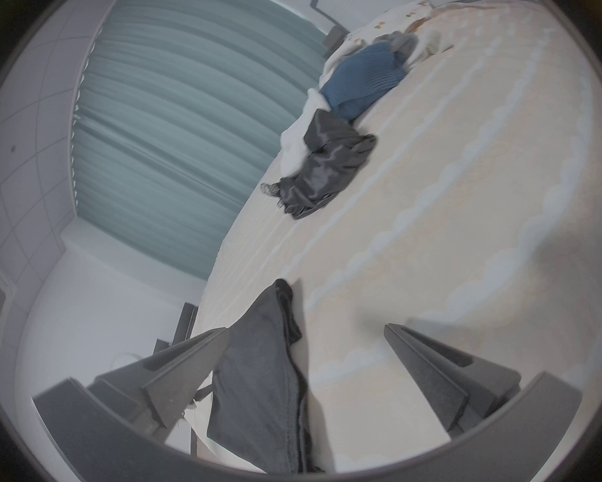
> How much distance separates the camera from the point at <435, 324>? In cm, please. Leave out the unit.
7.9
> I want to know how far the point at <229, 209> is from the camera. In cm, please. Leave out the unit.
175.6
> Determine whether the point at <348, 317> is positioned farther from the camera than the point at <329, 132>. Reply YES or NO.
NO
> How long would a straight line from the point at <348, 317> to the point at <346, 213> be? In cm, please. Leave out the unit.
11.8
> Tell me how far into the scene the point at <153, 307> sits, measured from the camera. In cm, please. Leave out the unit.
200.3
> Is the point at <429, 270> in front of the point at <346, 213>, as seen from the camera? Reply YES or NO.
YES
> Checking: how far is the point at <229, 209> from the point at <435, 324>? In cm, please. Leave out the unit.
192.0
